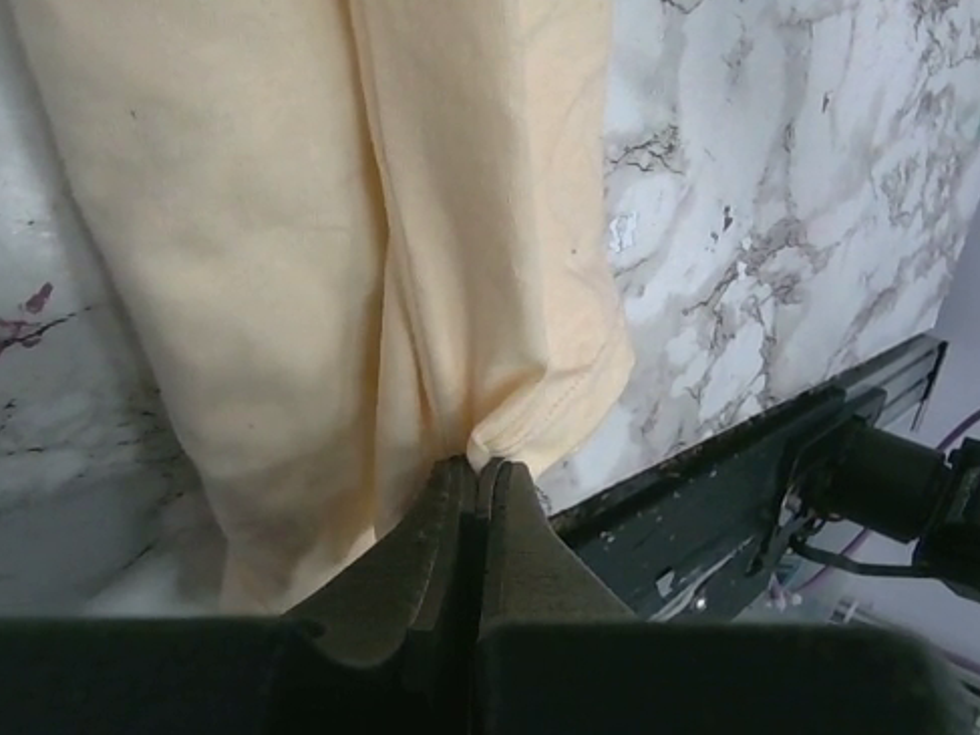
Measured at the fingertips, my distance to the cloth seen at (x=324, y=91) is 7.2 cm.
